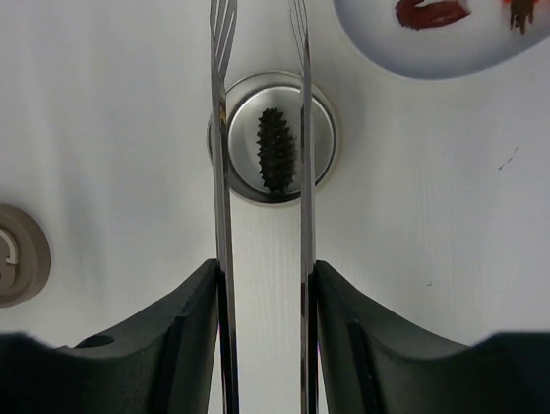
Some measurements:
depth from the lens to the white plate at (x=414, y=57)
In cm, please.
~32.6 centimeters
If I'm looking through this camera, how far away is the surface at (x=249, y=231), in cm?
~38.3 centimeters
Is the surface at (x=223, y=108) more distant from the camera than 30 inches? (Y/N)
N
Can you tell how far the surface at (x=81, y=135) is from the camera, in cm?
~40.0 centimeters
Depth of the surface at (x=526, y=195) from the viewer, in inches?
~13.3 inches
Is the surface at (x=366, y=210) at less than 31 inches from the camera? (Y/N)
Y
